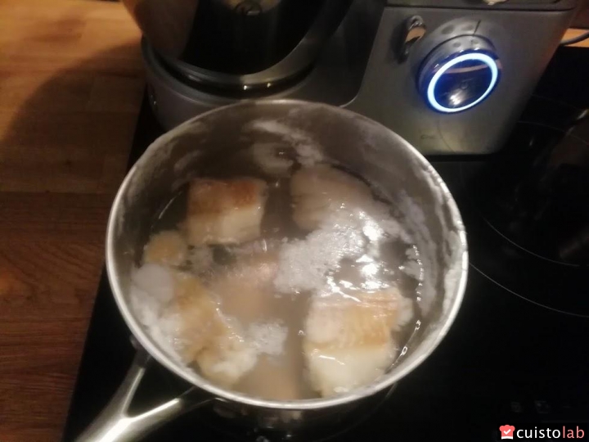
What distance separates the poached fish chunk at (210,335) from the camera (millimetres)? 530 millimeters
Does the poached fish chunk at (210,335) fit in 70 millimeters of space side to side? (Y/N) Y
The control dial: how wide (millimetres)? 56 millimeters
I need to know which is larger in reality, the blue illuminated ring or the poached fish chunk at (210,335). The poached fish chunk
